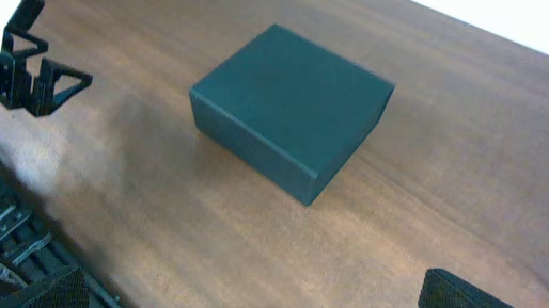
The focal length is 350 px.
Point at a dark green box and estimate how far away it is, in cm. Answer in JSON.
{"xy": [291, 102], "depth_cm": 43.6}
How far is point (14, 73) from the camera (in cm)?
37.2
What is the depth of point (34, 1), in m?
0.36
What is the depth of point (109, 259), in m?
0.42
